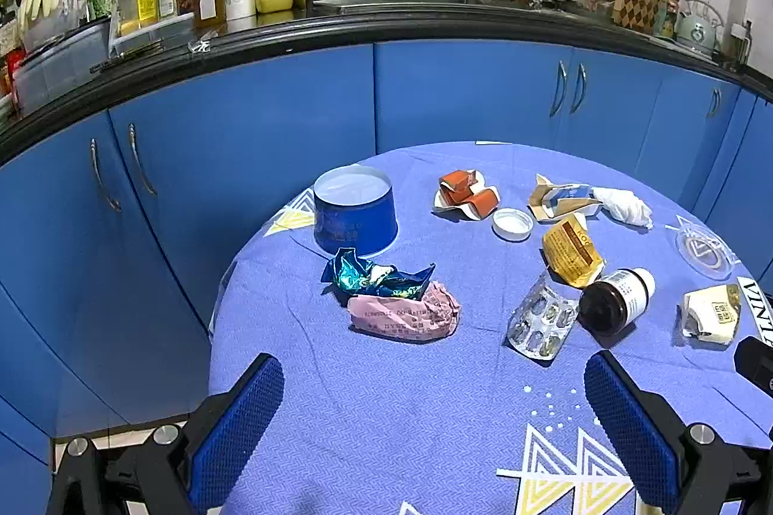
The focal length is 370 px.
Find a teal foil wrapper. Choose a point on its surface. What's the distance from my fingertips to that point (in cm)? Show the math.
Where the fingertips would meet: at (433, 354), depth ≈ 13.1 cm
Teal foil wrapper: at (350, 271), depth ≈ 27.4 cm
Ahead = object depth - fingertip depth = 27.4 - 13.1 = 14.3 cm
Right of the fingertips ≈ -6.3 cm
Down from the fingertips ≈ -2.5 cm
Total distance = √(ahead² + right² + down²) = √(14.3² + (-6.3)² + (-2.5)²) = 15.8 cm
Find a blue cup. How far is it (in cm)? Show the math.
Location: (353, 196)
Edges: (315, 211), (395, 209)
Apparent span = √((395 - 315)² + (211 - 209)²) = 80 px
Actual span ≈ 6.9 cm
Depth = focal length × actual span / apparent span = 370 × 6.9 / 80 = 31.9 cm
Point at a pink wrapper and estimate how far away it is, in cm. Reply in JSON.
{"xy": [422, 320], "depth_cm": 25.2}
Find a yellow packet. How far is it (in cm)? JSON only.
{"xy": [571, 255], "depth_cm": 30.3}
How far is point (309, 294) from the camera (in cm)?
28.5
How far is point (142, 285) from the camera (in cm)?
46.7
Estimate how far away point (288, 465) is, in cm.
18.3
